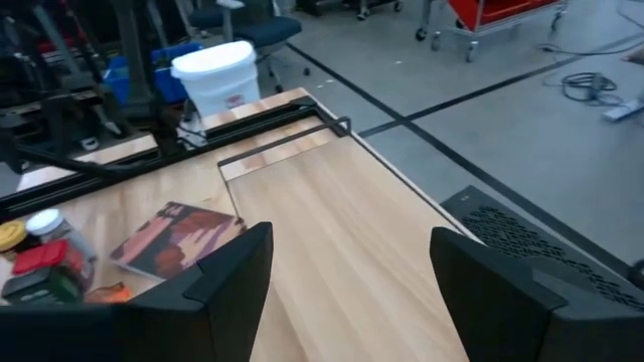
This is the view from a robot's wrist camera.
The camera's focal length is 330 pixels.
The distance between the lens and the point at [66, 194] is 0.69 metres.
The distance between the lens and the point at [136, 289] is 0.51 metres.
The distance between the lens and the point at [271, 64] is 2.80 metres.
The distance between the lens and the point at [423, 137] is 2.01 metres.
